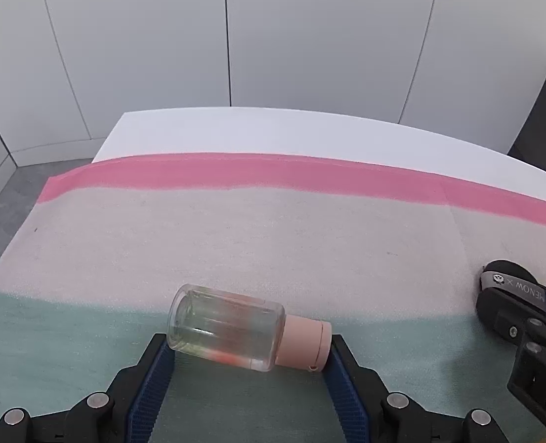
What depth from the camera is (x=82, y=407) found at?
0.180ft

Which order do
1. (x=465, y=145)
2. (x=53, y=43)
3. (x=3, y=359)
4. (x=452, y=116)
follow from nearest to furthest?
(x=3, y=359) < (x=465, y=145) < (x=53, y=43) < (x=452, y=116)

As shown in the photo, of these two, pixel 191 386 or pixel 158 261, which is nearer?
pixel 191 386

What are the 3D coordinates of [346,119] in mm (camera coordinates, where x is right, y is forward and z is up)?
(64, 248, 90)

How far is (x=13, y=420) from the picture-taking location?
0.139ft

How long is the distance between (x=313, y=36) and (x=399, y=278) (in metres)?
0.66

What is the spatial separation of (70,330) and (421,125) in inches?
36.07

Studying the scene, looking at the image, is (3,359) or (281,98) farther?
(281,98)

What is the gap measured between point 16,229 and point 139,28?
70.4cm

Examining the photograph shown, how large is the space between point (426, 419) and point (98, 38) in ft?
2.93

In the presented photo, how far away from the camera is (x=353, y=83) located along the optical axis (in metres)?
0.71

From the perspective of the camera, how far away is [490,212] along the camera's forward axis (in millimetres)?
195

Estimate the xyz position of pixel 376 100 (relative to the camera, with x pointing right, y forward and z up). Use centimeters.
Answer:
(27.9, 74.3, 33.2)

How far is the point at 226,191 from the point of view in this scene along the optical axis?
0.598 ft

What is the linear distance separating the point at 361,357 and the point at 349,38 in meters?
0.72

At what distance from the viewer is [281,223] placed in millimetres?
169

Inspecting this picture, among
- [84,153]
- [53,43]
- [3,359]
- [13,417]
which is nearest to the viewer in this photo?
[13,417]

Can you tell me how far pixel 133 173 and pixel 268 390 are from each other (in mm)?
160

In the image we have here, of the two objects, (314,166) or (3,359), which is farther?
(314,166)

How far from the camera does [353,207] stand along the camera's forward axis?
181 millimetres

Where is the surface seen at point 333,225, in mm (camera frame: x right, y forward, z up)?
(34, 171, -2)

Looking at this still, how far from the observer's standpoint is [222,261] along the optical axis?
15.1cm

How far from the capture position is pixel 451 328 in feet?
0.44
